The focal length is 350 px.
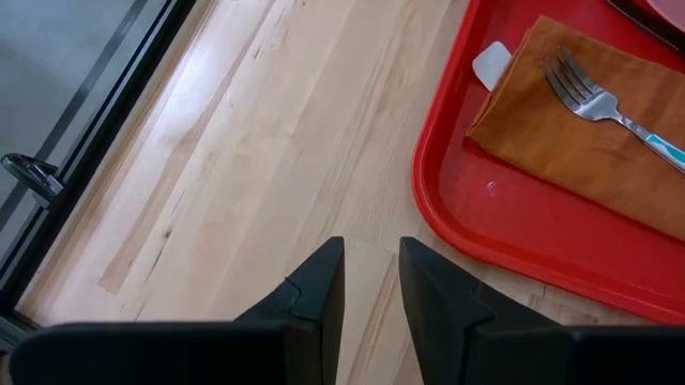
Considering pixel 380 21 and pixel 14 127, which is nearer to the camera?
pixel 380 21

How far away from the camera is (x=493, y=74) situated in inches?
11.41

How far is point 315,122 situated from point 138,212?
7.33 inches

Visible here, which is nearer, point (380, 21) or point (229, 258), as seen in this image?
point (229, 258)

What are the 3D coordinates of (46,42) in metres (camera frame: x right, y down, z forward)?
(-1.505, -0.774, 1.729)

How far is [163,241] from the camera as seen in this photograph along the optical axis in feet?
1.016

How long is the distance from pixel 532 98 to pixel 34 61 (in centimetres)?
229.2

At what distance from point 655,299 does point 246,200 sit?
0.305 meters

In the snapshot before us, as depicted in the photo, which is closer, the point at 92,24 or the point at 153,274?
the point at 153,274

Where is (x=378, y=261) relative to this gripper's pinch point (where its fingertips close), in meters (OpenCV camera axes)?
(0.016, 0.032, 0.160)

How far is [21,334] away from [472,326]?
389 mm

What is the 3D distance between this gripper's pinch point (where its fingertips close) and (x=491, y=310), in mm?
50

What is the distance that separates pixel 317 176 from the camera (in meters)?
0.300

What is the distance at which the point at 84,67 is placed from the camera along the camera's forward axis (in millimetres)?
1629

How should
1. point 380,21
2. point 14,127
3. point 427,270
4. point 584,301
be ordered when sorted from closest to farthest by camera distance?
point 427,270
point 584,301
point 380,21
point 14,127

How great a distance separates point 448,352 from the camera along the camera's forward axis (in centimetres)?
7.2

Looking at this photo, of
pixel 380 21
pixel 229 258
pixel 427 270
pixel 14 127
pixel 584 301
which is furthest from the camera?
pixel 14 127

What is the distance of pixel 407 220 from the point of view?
27.5 cm

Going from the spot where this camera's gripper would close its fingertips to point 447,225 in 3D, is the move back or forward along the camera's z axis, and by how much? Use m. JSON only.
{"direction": "forward", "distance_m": 0.138}

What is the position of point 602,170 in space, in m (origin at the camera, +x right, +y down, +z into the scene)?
(0.186, -0.018, 0.248)

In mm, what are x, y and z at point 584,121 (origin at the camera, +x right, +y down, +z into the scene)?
(181, -56, 259)

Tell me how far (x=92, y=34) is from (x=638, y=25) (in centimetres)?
215.0

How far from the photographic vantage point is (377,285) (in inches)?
10.43

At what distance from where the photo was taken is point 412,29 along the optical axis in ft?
1.074

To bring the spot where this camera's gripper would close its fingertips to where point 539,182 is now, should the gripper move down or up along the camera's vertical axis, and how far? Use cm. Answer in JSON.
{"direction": "up", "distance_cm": 2.9}

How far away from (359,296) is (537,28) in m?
0.256

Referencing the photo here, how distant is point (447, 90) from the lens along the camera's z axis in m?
0.279
